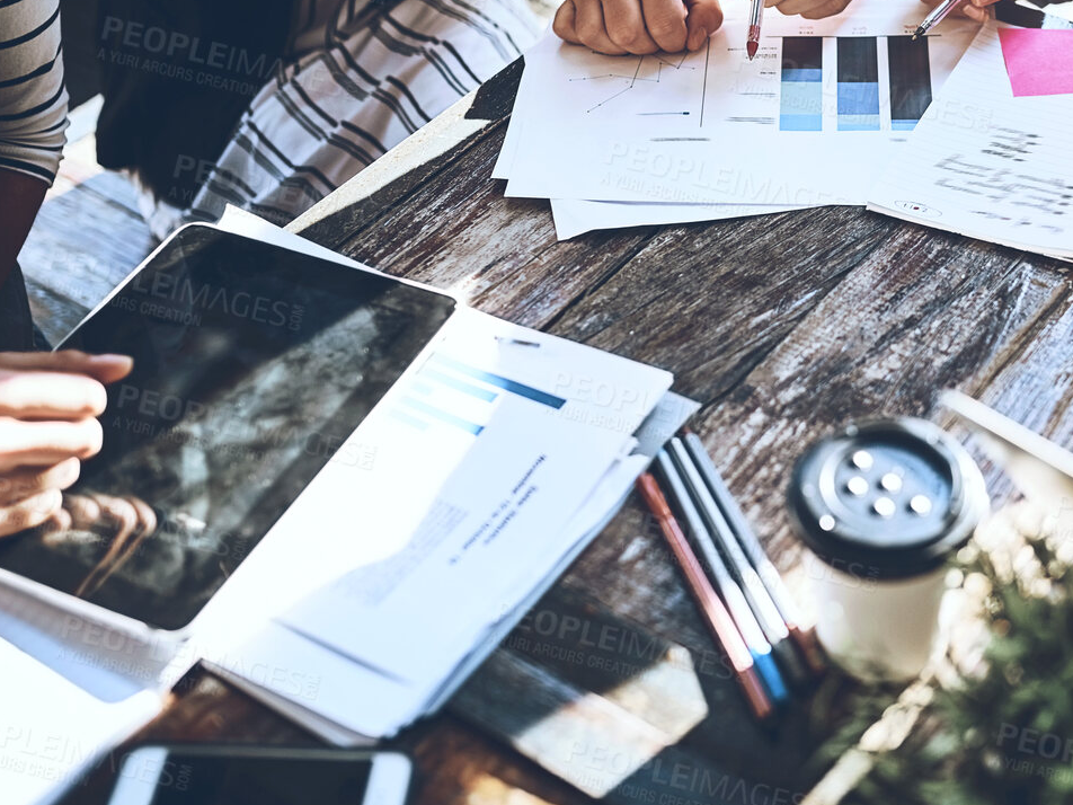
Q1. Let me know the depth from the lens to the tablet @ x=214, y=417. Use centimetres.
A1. 63.6 centimetres.

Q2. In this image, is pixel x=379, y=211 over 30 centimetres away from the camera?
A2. Yes.

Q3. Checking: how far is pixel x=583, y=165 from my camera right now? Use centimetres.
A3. 79.1 centimetres.

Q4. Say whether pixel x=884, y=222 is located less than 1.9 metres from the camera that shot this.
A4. Yes.

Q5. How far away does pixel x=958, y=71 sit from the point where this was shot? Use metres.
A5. 0.854 metres.

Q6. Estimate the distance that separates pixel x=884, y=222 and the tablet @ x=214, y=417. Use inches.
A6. 14.1 inches.

